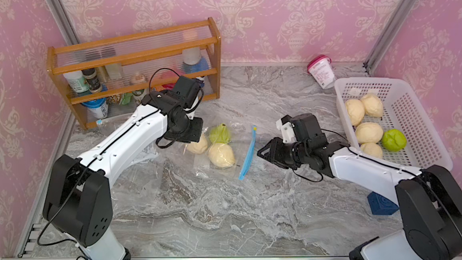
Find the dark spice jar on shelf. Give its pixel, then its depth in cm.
(90, 74), 88.7 cm
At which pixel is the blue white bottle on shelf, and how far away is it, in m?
(193, 62), 1.020 m
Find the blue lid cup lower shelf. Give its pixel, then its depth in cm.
(98, 108), 97.7 cm
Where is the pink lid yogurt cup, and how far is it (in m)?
(319, 66), 1.135 m
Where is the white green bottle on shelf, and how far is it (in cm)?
(76, 80), 90.4 cm
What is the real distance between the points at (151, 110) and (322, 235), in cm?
59.7
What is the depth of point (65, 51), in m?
0.862
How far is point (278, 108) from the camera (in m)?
1.093
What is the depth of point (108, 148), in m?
0.498
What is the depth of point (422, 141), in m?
0.938
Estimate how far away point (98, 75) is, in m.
0.919
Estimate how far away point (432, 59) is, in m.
0.926
